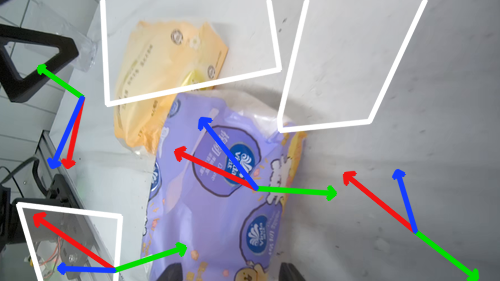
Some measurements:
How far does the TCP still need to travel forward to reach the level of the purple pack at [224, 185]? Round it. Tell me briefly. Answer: Looks like 3 cm.
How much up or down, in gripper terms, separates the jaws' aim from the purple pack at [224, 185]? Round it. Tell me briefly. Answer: Approximately 3 cm up.
